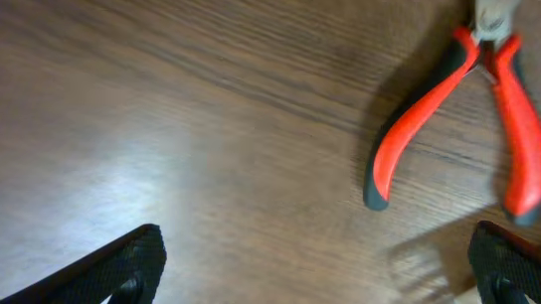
<question>what correction lines the end effector up with the red-handled pliers at x=520, y=125? horizontal and vertical
Measure in meters.</question>
<answer>0.080m to the right / 0.017m up.</answer>
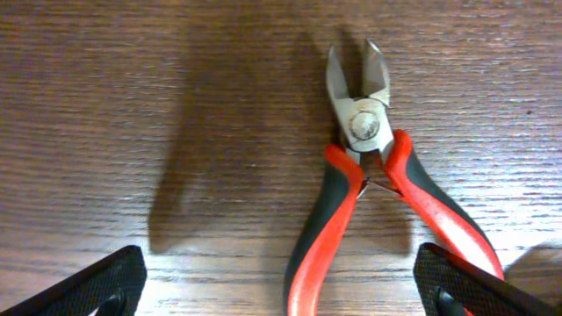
<question>what correction lines the end effector up with the diagonal cutters at x=364, y=132? horizontal and vertical
Measure in meters.</question>
<answer>0.024m to the right / 0.044m up.</answer>
